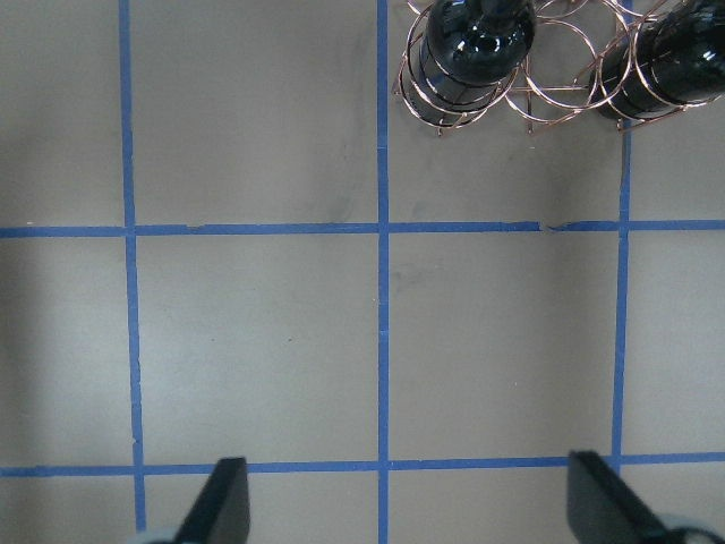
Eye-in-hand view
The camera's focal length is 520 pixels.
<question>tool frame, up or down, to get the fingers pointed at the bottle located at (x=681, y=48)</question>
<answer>up</answer>
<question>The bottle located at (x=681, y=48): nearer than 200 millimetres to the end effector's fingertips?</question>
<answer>no</answer>
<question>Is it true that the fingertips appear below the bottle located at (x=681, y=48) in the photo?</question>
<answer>yes</answer>
